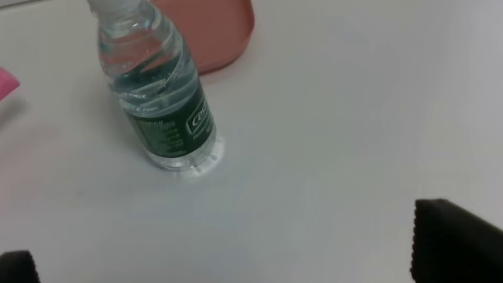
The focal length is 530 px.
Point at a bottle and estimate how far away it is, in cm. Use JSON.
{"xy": [153, 82], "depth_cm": 30.2}
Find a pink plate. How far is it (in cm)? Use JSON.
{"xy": [207, 12], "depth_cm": 48.1}
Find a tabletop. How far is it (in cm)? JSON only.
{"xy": [364, 89], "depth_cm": 39.9}
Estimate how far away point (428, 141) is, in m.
0.362
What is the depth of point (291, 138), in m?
0.382
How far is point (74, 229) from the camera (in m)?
0.364
